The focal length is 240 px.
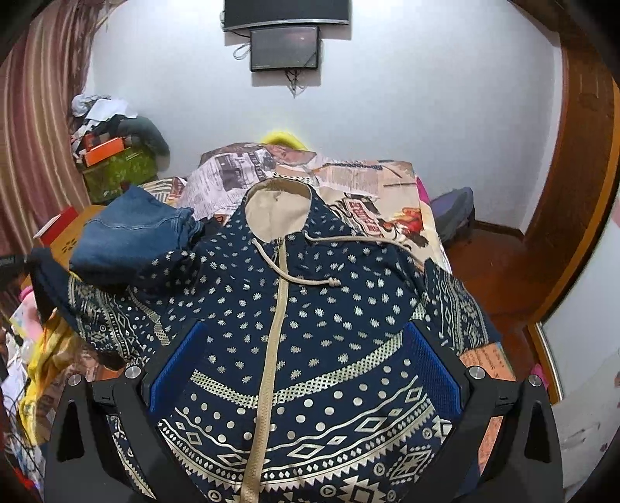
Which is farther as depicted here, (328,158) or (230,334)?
(328,158)

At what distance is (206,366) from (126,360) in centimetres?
16.7

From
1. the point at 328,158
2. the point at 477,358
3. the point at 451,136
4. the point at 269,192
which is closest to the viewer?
the point at 477,358

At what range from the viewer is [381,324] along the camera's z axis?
0.880 feet

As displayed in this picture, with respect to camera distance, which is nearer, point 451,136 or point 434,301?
point 434,301

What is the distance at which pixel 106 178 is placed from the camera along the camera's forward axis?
110.5 centimetres

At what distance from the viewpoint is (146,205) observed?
449 mm

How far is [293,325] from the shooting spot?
276 millimetres

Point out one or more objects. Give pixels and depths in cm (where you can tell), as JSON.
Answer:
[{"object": "wooden door", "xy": [581, 193]}, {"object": "navy hoodie", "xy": [310, 309], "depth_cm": 29.9}, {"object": "newspaper-print sheet", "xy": [348, 181], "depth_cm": 69.3}]

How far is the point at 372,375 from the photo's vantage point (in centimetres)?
20.2

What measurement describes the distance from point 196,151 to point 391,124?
51.56 inches

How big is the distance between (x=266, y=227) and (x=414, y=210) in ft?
1.508

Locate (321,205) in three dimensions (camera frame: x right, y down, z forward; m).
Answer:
(0.038, -0.101, 0.466)

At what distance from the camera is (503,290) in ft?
3.451

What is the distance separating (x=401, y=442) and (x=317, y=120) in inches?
58.99

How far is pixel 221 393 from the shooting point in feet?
0.654

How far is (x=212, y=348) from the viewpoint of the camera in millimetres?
260

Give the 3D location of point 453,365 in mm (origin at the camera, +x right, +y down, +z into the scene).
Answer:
(58, 42, 70)
